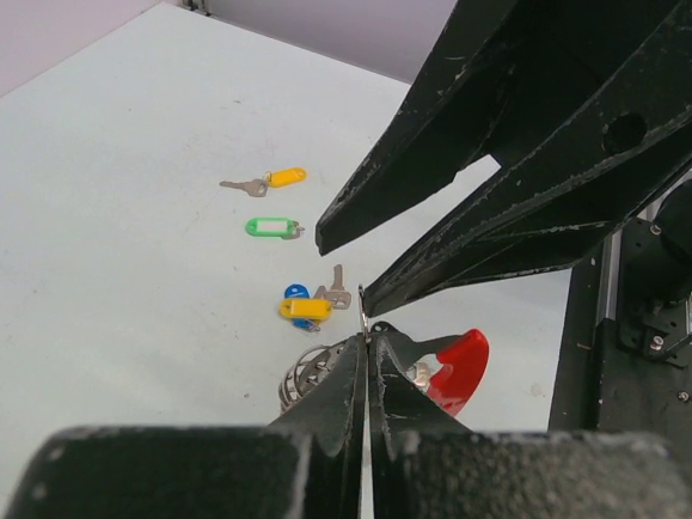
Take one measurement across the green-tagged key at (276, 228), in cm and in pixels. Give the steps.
Real size ~ 5.8 cm
Edges: (246, 228), (302, 228)
Size in the image = 302 - 246 = 56 px
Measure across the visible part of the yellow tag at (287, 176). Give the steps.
Real size ~ 4.6 cm
Edges: (267, 181), (306, 173)
Size in the image = sqrt((306 - 267)**2 + (181 - 173)**2) = 40 px
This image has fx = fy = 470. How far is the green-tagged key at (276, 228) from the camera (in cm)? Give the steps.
Distance from the camera = focal length * real size / size in the image = 470 * 5.8 / 56 = 48.7 cm
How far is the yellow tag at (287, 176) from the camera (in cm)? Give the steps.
Distance from the camera = focal length * real size / size in the image = 470 * 4.6 / 40 = 54.0 cm
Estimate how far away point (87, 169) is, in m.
0.501
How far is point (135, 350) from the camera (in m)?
0.392
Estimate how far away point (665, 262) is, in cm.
46.9
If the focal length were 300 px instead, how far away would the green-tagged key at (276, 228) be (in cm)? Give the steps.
Distance from the camera = focal length * real size / size in the image = 300 * 5.8 / 56 = 31.1 cm
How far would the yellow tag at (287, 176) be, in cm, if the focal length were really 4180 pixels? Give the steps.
Distance from the camera = focal length * real size / size in the image = 4180 * 4.6 / 40 = 480.7 cm
